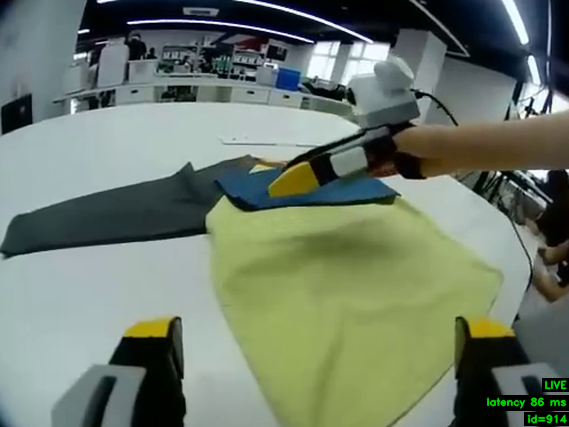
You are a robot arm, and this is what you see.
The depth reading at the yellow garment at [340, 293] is 0.21 m.
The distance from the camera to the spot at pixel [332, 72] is 5.52 m.
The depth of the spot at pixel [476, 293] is 0.22 m.
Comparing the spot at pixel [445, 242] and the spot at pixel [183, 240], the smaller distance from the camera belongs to the spot at pixel [183, 240].
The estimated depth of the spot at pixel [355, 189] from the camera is 0.38 m.
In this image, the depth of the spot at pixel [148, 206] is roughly 0.28 m.
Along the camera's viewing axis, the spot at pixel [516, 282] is 0.24 m out.
